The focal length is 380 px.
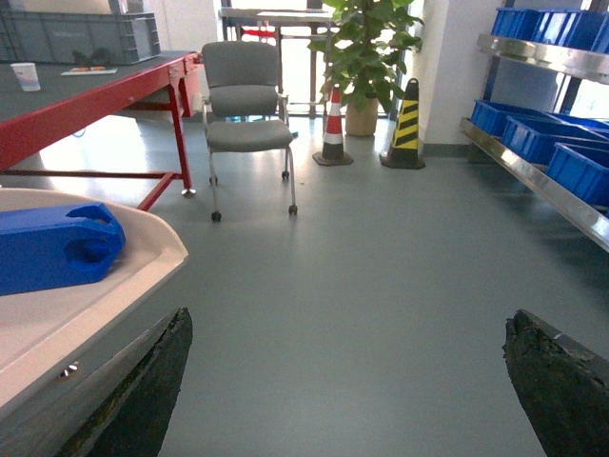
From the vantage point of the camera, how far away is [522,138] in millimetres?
2256

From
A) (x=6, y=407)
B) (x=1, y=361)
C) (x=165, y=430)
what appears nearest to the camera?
(x=165, y=430)

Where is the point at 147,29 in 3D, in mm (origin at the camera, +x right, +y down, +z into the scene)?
(-933, -1181, 2149)

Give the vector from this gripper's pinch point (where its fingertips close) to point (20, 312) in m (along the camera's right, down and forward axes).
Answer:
(-0.197, 0.026, 0.143)

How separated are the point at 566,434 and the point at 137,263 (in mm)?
280

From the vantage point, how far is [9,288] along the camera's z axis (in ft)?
0.84

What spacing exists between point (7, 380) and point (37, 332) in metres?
0.04

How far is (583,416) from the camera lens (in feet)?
0.24

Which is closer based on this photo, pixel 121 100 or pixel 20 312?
pixel 20 312

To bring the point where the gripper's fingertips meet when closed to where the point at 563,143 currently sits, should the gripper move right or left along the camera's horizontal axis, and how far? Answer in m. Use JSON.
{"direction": "right", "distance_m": 1.385}

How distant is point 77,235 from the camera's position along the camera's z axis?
0.831 feet

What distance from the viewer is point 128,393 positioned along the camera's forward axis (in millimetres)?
71

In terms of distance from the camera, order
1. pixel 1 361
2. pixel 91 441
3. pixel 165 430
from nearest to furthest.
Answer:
pixel 91 441 → pixel 165 430 → pixel 1 361

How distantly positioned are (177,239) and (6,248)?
0.366ft

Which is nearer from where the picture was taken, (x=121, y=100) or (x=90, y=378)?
(x=90, y=378)

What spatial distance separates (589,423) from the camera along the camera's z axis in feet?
0.23

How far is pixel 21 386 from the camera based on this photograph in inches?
7.50

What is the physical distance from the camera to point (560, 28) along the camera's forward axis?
6.361ft

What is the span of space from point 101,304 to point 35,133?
1.17 meters

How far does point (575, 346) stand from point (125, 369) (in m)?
0.10

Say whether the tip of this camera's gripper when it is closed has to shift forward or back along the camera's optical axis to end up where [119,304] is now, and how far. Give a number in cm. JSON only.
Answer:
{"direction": "forward", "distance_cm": 14.1}

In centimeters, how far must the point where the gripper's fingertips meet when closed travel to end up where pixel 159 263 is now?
21.9

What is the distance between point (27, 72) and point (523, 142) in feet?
8.05

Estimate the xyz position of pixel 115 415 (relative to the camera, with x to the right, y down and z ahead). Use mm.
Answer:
(-35, 32, 67)

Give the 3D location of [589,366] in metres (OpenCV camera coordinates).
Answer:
(0.055, 0.026, 0.075)

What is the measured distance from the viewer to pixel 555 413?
0.08 meters

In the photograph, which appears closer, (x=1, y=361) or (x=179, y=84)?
(x=1, y=361)
